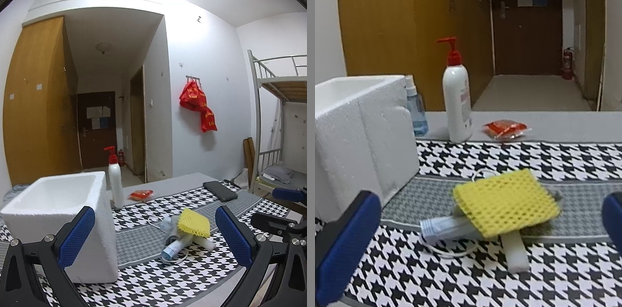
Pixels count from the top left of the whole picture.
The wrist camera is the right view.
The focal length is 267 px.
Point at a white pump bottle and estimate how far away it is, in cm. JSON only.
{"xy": [458, 104], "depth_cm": 48.9}
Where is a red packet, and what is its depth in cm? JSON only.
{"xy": [506, 128], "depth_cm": 51.0}
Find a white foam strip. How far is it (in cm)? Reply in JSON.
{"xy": [515, 249], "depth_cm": 26.0}
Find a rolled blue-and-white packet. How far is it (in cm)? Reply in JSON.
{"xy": [447, 228], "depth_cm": 26.2}
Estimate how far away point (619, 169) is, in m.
0.393
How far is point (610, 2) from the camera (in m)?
1.707
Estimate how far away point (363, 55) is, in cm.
160.8
